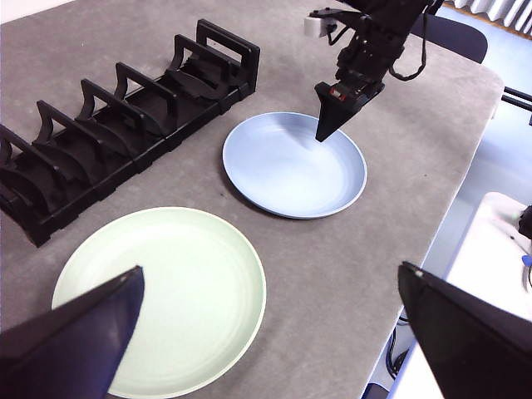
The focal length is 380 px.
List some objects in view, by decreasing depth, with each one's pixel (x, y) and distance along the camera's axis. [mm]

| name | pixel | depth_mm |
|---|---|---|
| black chair | [465, 41] | 1560 |
| light blue plate | [276, 160] | 540 |
| black dish rack | [71, 165] | 450 |
| light green plate | [204, 302] | 389 |

